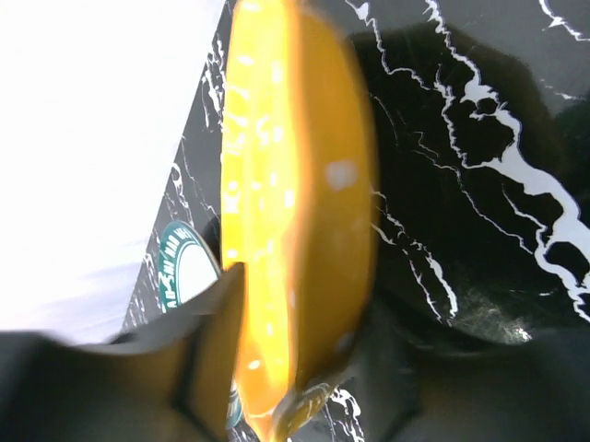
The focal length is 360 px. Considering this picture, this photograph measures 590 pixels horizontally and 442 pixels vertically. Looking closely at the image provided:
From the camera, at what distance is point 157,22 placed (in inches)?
10.04

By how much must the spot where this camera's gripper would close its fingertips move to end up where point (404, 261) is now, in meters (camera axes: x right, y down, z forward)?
(0.051, -0.003, 0.018)

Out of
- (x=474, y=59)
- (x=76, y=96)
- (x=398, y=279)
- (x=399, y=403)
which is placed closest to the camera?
(x=399, y=403)

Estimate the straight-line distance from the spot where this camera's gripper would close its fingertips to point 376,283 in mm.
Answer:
54

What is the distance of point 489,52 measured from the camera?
124mm

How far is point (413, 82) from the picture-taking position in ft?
0.491

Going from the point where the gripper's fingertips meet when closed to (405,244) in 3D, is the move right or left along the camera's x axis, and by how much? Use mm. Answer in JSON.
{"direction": "right", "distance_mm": 51}

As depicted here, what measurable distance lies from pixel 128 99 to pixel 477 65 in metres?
0.274

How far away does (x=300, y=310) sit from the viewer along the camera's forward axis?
0.096 metres

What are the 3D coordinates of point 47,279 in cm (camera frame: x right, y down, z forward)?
(-35.6, 7.7, 50.6)

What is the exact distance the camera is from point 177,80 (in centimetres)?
30.6

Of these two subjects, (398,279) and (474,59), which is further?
(398,279)

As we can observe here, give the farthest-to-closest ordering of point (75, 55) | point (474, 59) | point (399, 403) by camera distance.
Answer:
1. point (75, 55)
2. point (474, 59)
3. point (399, 403)

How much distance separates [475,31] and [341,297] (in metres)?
0.106

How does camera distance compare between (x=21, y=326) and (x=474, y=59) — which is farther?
(x=21, y=326)

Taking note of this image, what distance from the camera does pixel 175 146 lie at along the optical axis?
378 millimetres

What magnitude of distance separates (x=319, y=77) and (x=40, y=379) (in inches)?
3.66

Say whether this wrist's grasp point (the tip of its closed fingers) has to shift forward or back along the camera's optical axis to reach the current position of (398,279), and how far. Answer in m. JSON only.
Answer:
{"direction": "forward", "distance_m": 0.023}

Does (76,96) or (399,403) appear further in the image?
(76,96)

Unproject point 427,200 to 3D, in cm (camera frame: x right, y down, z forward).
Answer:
(5.5, -1.0, 15.3)

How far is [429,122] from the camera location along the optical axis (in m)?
0.147

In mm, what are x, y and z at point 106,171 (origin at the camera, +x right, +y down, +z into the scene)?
(-197, -54, 367)

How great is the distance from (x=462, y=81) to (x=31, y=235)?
1.497ft

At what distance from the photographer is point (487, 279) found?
0.451 ft

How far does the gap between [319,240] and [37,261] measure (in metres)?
0.492

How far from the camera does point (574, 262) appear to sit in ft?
0.374

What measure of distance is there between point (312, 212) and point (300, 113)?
27 millimetres
